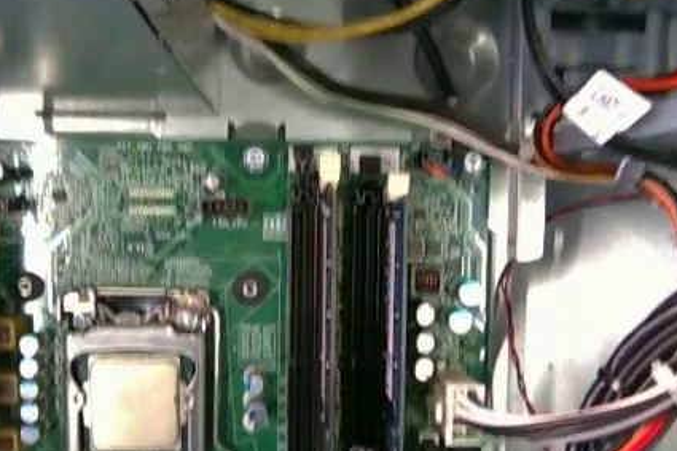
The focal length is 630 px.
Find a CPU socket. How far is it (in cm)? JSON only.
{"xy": [136, 349], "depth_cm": 20.9}
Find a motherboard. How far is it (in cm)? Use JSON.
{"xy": [75, 351], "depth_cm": 20.7}
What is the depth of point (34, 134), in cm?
21.3
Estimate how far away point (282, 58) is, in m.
0.20
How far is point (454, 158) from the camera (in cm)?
21.1
